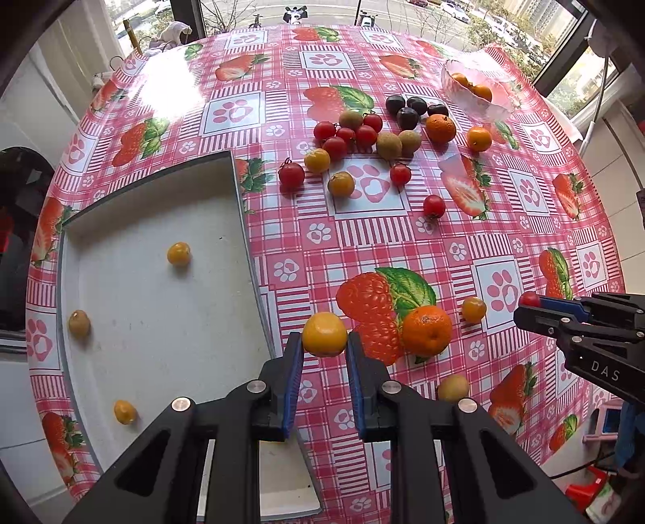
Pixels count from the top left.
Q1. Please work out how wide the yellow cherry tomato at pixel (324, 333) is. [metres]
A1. 0.021 m

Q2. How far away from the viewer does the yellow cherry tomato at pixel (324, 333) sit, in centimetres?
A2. 11.1 cm

